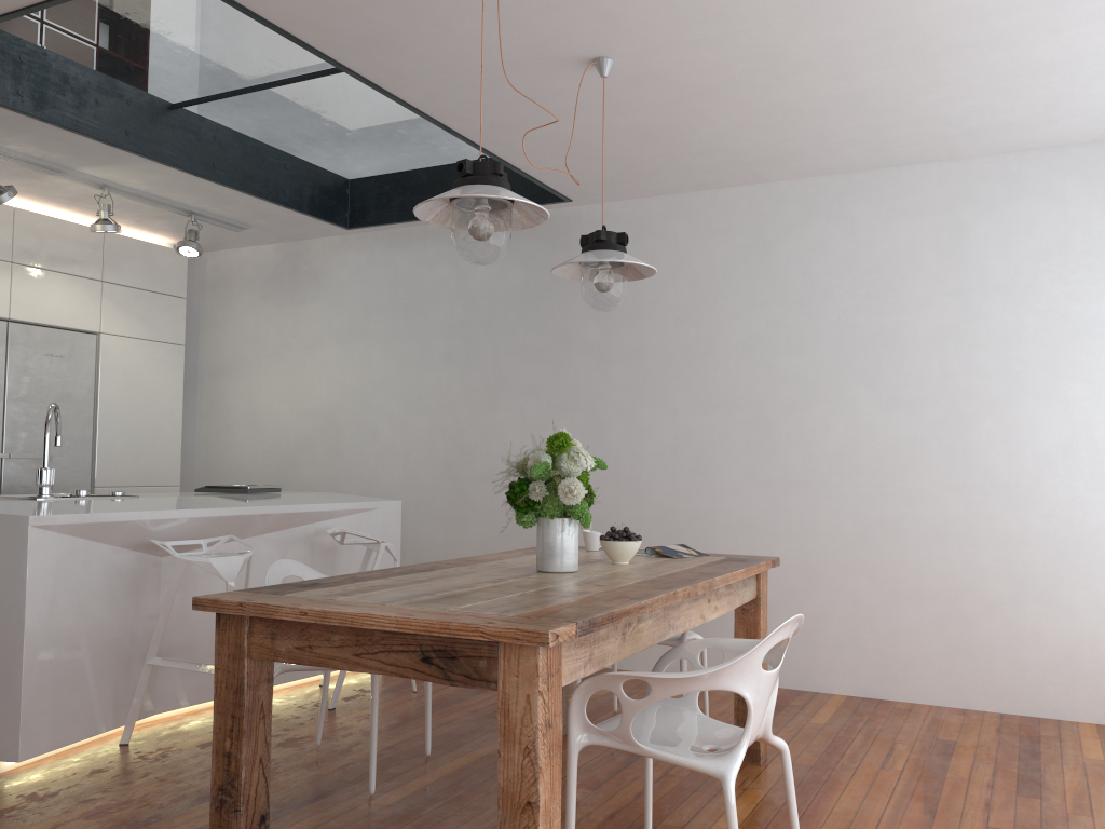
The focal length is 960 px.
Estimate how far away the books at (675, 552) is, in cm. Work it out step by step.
Endpoints: (645, 554), (707, 554)
True size ≈ 23.4 cm
Size in pixels = 707 - 645 = 62 px
Depth = focal length · true size / size in pixels = 960 · 23.4 / 62 = 362.3 cm
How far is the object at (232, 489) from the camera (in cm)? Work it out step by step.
Endpoints: (194, 489), (281, 489)
True size ≈ 45.4 cm
Size in pixels = 281 - 194 = 87 px
Depth = focal length · true size / size in pixels = 960 · 45.4 / 87 = 501.0 cm
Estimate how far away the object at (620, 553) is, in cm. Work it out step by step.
Endpoints: (600, 542), (641, 543)
True size ≈ 14.1 cm
Size in pixels = √((641 - 600)² + (543 - 542)²) = 41 px
Depth = focal length · true size / size in pixels = 960 · 14.1 / 41 = 330.1 cm
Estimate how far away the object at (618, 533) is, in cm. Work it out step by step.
Endpoints: (601, 535), (641, 537)
True size ≈ 13.8 cm
Size in pixels = √((641 - 601)² + (537 - 535)²) = 40 px
Depth = focal length · true size / size in pixels = 960 · 13.8 / 40 = 331.2 cm
